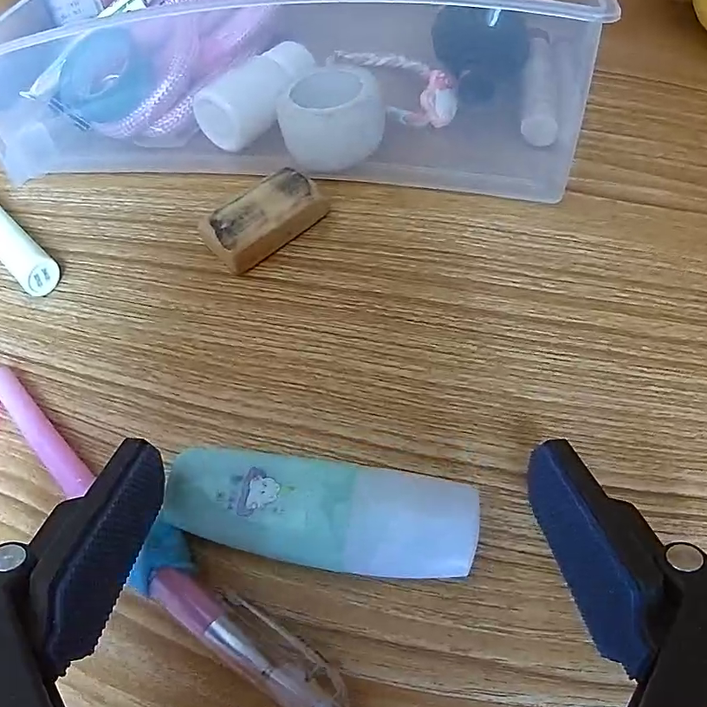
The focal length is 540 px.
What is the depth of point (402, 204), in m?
0.180
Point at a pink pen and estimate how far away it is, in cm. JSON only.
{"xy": [180, 593], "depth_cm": 10.3}
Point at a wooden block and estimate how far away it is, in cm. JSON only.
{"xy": [264, 220], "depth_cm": 16.9}
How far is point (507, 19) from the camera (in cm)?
12.0
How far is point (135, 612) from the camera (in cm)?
10.9
